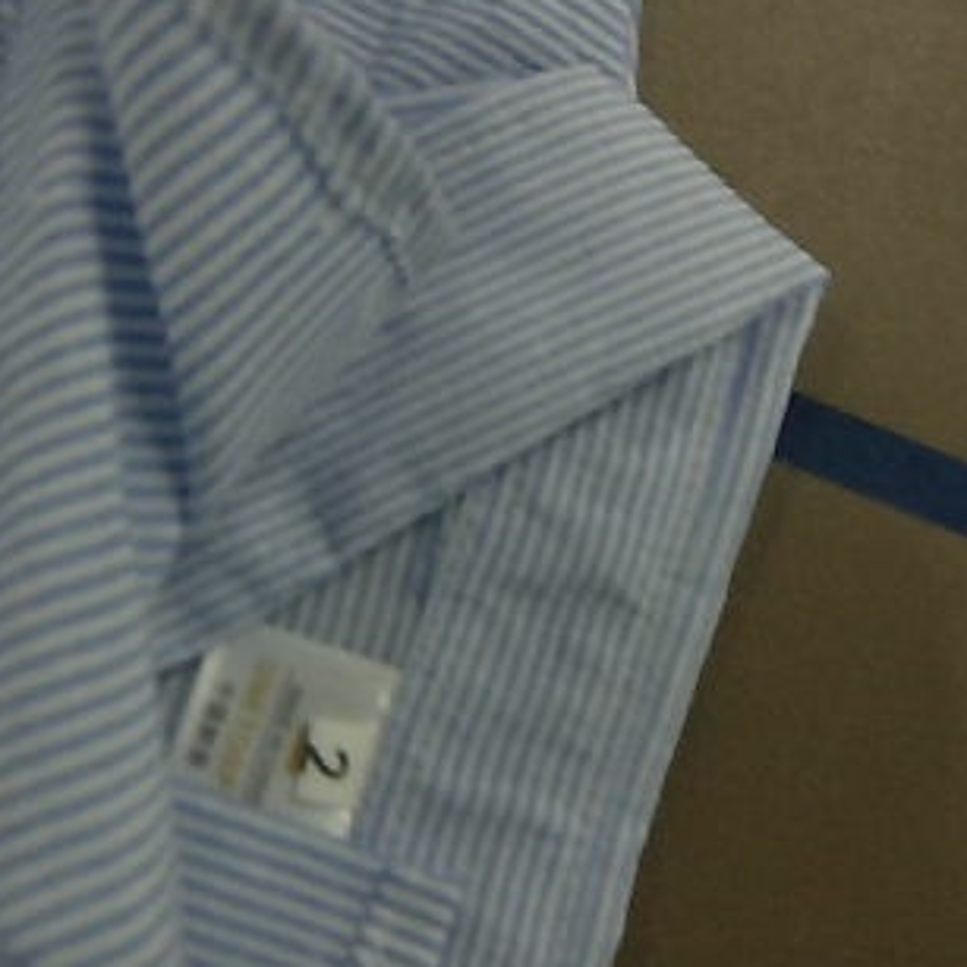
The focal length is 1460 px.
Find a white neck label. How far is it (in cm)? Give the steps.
Location: (291, 738)
Endpoints: (190, 690), (377, 758)
Size in the image = √((377 - 190)² + (758 - 690)²) = 199 px
True size ≈ 2.4 cm
Depth = focal length · true size / size in the image = 1460 · 2.4 / 199 = 17.6 cm
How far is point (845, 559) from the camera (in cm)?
19.5
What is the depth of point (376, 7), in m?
0.193
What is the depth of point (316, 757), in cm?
17.7
